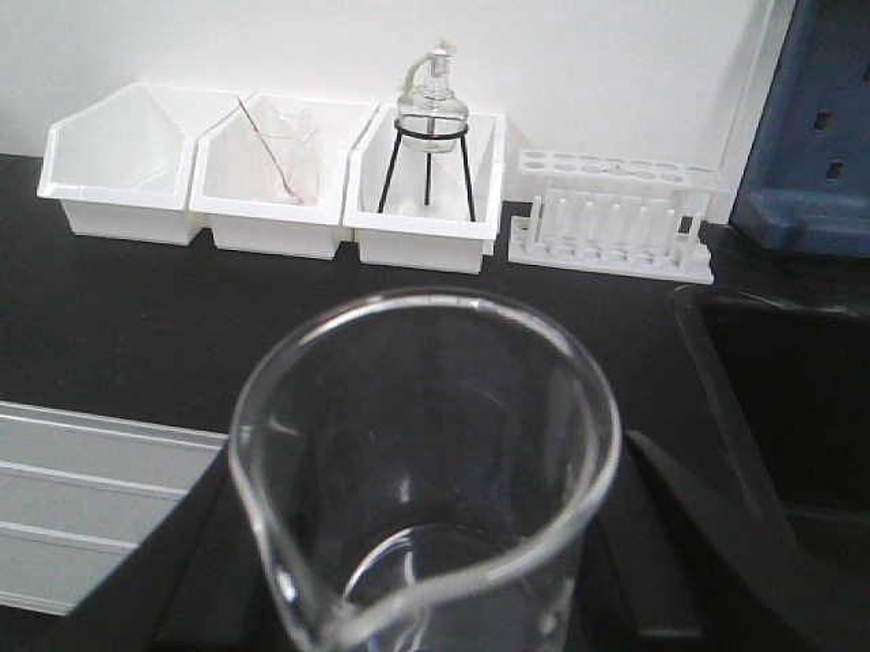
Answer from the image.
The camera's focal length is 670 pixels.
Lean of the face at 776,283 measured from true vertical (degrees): 90 deg
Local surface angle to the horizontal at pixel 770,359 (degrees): 86 deg
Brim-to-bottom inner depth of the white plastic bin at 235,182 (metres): 0.095 m
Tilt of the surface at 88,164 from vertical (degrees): 9 deg
